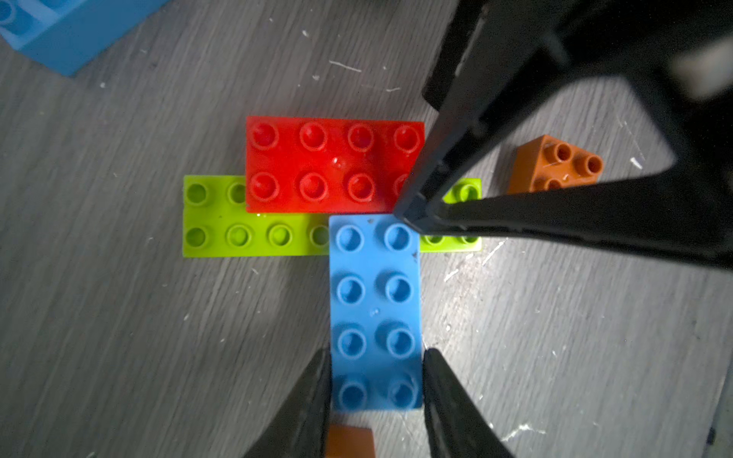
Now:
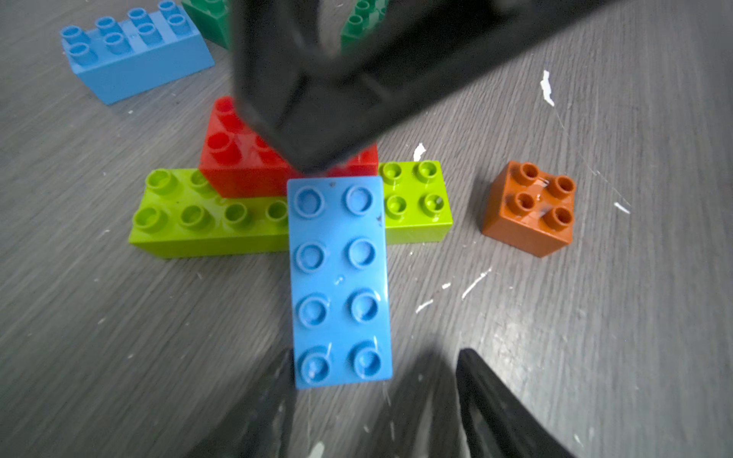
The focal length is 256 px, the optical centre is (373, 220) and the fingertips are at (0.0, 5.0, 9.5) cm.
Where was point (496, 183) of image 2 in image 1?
[524, 153]
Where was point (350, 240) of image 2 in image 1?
[387, 275]
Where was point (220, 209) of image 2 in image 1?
[264, 230]
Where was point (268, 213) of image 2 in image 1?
[312, 239]
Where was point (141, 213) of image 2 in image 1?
[190, 233]
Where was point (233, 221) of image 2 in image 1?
[279, 245]
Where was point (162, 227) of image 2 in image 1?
[212, 245]
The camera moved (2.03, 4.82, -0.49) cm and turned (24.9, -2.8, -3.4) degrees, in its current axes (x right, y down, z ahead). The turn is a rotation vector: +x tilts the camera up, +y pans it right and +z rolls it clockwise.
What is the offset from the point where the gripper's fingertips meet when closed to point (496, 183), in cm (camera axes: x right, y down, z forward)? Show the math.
In image 1: (524, 153)
Lens distortion: small
Without the rotation = (524, 153) rotated by (-24.9, 2.8, 3.4) degrees = (540, 276)
Parallax in y = 276 − 183 = 93 px
Pixels from centre = 276 − 220 = 56 px
Depth = (focal length × move down − pixels from centre × move ahead) / parallax = (256 × 4.82 − 56 × (-0.49)) / 93 = (1233.92 − (-27.44)) / 93 = 1261.36 / 93 = 13.6 cm
Right of the camera ≈ 6.5 cm
Down from the camera ≈ -1.8 cm
From the fingertips = (right, down, depth) − fingertips = (6.5, -1.8, 13.6) − (0.0, 5.0, 9.5) = (6.5, -6.8, 4.1) cm
If I closed now, would that point be between the fingertips? no
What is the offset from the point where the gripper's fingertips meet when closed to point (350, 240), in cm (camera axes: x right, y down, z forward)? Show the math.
In image 1: (387, 275)
Lens distortion: small
Without the rotation = (387, 275) rotated by (-24.9, 2.8, 3.4) degrees = (396, 415)
Parallax in y = 415 − 240 = 175 px
Pixels from centre = 415 − 220 = 195 px
Depth = (focal length × move down − pixels from centre × move ahead) / parallax = (256 × 4.82 − 195 × (-0.49)) / 175 = (1233.92 − (-95.55)) / 175 = 1329.47 / 175 = 7.6 cm
Right of the camera = (x − centre x) × depth / focal length = (350 − 373) × 7.6 / 256 = -0.7 cm
Down from the camera = (y − centre y) × depth / focal length = (240 − 220) × 7.6 / 256 = 0.6 cm
From the fingertips = (right, down, depth) − fingertips = (-0.7, 0.6, 7.6) − (0.0, 5.0, 9.5) = (-0.7, -4.4, -1.9) cm
If I closed now, would that point be between the fingertips? no
